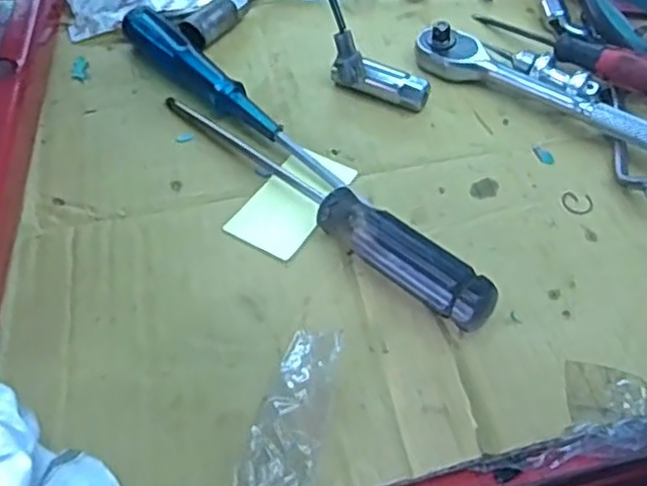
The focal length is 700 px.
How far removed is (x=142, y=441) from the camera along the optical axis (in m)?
0.324

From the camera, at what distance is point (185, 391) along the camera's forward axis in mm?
340

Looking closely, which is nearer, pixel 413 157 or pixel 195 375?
pixel 195 375

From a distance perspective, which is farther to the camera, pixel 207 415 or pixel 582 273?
pixel 582 273

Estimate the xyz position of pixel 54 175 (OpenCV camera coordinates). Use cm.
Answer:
(-15.2, -4.1, 42.0)

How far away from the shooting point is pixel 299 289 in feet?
1.216

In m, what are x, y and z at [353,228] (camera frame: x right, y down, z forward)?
(0.017, -0.009, 0.369)

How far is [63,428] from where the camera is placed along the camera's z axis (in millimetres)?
328

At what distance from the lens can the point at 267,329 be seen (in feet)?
1.176

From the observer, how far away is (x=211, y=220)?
1.302ft

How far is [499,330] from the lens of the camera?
35.0cm

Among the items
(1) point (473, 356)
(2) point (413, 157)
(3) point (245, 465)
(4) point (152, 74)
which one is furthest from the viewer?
(4) point (152, 74)

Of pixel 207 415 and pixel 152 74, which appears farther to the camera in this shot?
pixel 152 74

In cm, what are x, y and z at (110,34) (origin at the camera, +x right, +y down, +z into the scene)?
(-14.7, -14.6, 49.2)

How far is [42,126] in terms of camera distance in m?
0.442

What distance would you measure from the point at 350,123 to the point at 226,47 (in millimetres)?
114

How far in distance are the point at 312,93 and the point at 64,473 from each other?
260 mm

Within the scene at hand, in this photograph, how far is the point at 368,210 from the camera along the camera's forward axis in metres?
0.364

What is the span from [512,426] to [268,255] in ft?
0.484

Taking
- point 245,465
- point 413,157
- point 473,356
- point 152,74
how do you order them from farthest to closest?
point 152,74
point 413,157
point 473,356
point 245,465

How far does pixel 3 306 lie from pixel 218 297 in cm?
10.1

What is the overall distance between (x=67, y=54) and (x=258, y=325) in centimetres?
24.8

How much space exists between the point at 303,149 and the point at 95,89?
5.85 inches
